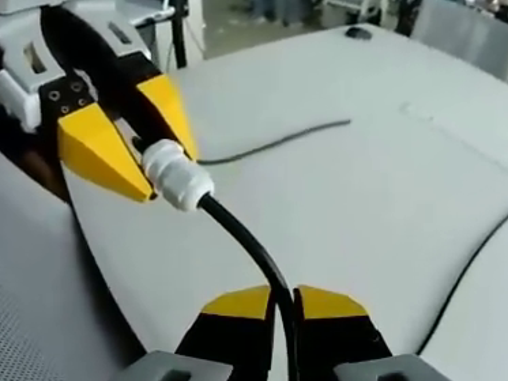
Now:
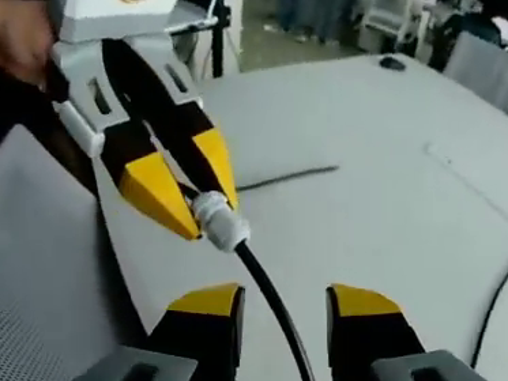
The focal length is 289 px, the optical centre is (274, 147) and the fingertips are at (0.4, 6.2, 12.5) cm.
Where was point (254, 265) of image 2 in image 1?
[229, 220]
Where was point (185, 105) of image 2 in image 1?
[129, 56]
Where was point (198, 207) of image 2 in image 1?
[148, 161]
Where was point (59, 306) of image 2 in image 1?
[42, 322]
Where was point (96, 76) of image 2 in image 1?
[32, 42]
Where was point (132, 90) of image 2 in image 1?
[71, 50]
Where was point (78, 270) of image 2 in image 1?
[59, 280]
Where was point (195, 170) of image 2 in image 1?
[143, 122]
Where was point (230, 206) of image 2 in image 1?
[188, 156]
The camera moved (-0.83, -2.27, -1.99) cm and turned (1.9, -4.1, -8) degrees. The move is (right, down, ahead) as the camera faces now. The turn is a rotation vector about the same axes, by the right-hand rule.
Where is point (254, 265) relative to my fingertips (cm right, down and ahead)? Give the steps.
Same point in image 1: (229, 220)
Lens distortion: too large to triangulate
Depth by eye ~ 12.8 cm
Right of the camera ~ -1.0 cm
Down from the camera ~ 5.5 cm
Offset = (right, down, depth) - fingertips = (-1.0, 5.5, 12.8) - (0.4, 6.2, 12.5) = (-1.4, -0.7, 0.3) cm
Between the fingers? yes
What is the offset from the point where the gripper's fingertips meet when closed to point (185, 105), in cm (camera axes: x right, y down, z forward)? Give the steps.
Same point in image 1: (129, 56)
Lens distortion: too large to triangulate
Depth by eye ~ 16.1 cm
Right of the camera ~ -5.1 cm
Down from the camera ~ -2.5 cm
Offset = (right, down, depth) - fingertips = (-5.1, -2.5, 16.1) - (0.4, 6.2, 12.5) = (-5.5, -8.7, 3.6) cm
Between the fingers? no
